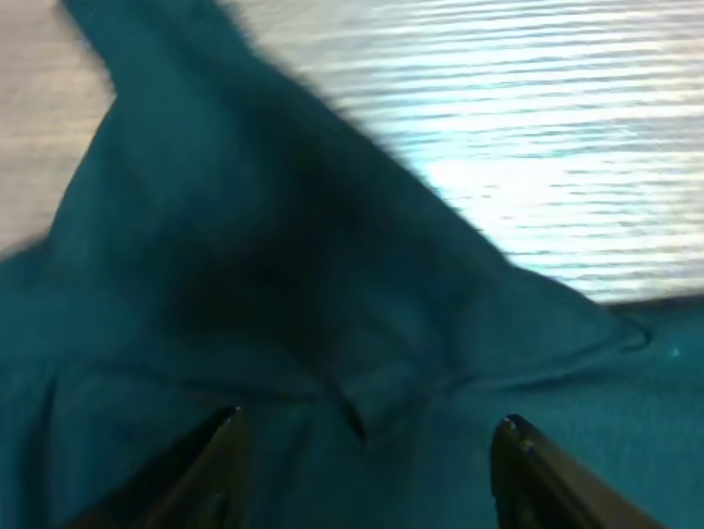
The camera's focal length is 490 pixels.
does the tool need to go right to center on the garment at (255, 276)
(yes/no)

No

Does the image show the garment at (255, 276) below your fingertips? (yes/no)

No

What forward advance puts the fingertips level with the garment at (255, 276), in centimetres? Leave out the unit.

6.1

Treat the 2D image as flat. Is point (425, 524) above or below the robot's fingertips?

Below

